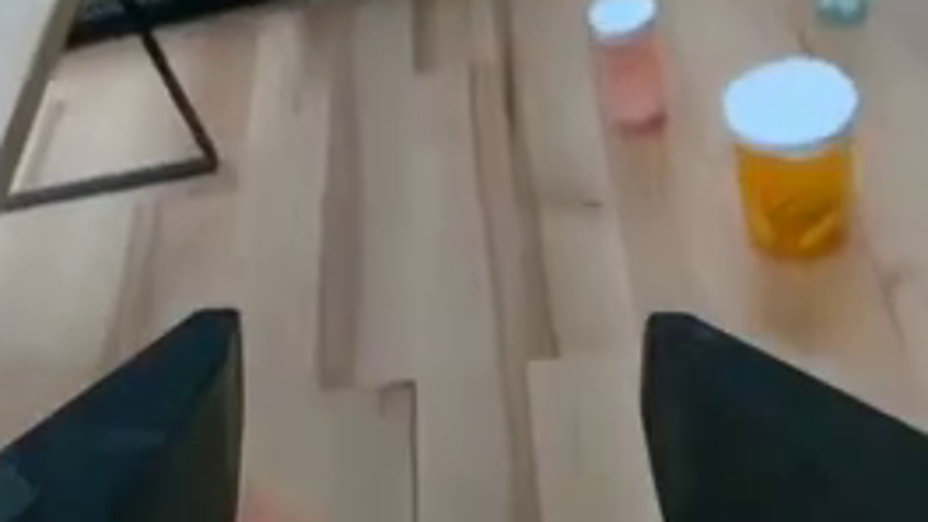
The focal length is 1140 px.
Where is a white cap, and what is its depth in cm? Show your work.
Position in the image: (796, 99)
Endpoints: (733, 132), (849, 80)
Apparent size = √((849 − 733)² + (132 − 80)²) = 127 px
Real size ≈ 4.4 cm
Depth = focal length × real size / apparent size = 1140 × 4.4 / 127 = 39.5 cm
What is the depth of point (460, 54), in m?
0.576
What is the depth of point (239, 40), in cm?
64.3
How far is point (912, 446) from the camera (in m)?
0.076
